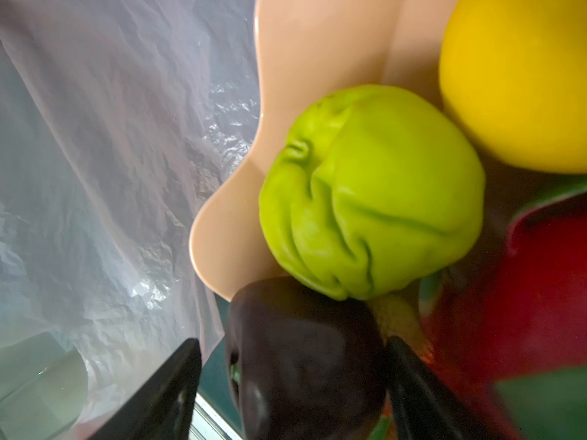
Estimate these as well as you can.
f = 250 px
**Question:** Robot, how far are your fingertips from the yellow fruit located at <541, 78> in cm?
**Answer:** 10.1

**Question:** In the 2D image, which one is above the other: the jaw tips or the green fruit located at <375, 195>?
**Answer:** the green fruit located at <375, 195>

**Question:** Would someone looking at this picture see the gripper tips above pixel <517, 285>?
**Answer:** no

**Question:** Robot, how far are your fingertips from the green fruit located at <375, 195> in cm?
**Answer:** 6.6

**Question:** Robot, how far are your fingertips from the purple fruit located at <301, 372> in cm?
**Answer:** 2.4

